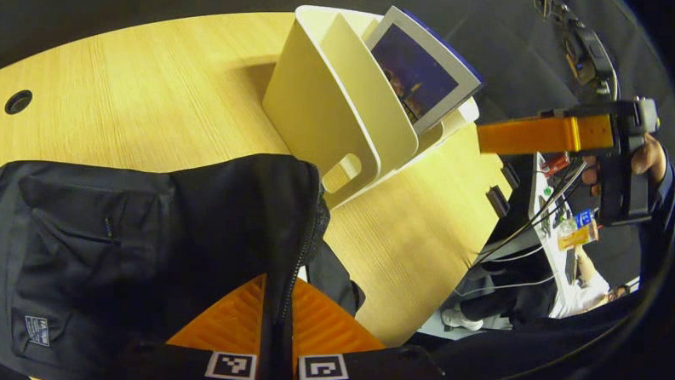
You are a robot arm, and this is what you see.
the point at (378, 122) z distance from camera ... 0.35 m.
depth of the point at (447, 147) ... 0.61 m.
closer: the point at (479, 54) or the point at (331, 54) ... The point at (331, 54).
